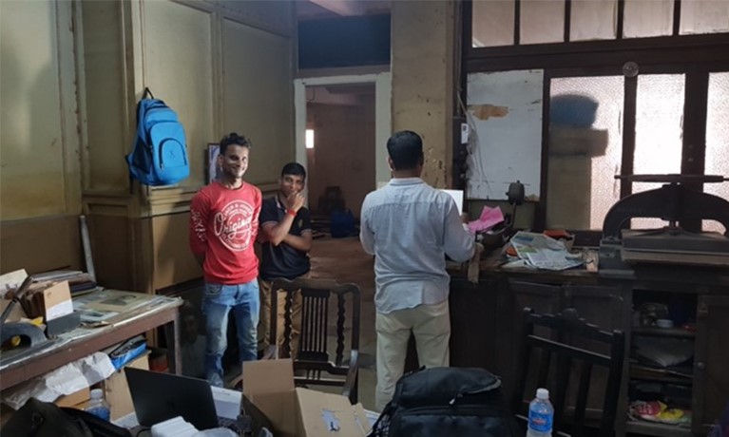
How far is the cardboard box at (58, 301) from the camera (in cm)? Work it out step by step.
Edges: (53, 283), (60, 317)
True size ≈ 13.3 cm
Apparent size = √((60 − 53)² + (317 − 283)²) = 35 px
Focal length ≈ 600 px
Depth = focal length × true size ÷ apparent size = 600 × 13.3 ÷ 35 = 228.0 cm
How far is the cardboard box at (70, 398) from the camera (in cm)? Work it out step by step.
Edges: (55, 403), (90, 391)
True size ≈ 14.6 cm
Apparent size = √((90 − 55)² + (403 − 391)²) = 37 px
Depth = focal length × true size ÷ apparent size = 600 × 14.6 ÷ 37 = 236.8 cm
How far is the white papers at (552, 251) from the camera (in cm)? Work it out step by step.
Edges: (511, 245), (584, 260)
True size ≈ 36.0 cm
Apparent size = √((584 − 511)² + (260 − 245)²) = 75 px
Depth = focal length × true size ÷ apparent size = 600 × 36.0 ÷ 75 = 288.0 cm
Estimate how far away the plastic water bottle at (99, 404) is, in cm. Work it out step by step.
Edges: (99, 388), (99, 417)
True size ≈ 8.4 cm
Apparent size = 417 − 388 = 29 px
Depth = focal length × true size ÷ apparent size = 600 × 8.4 ÷ 29 = 173.8 cm
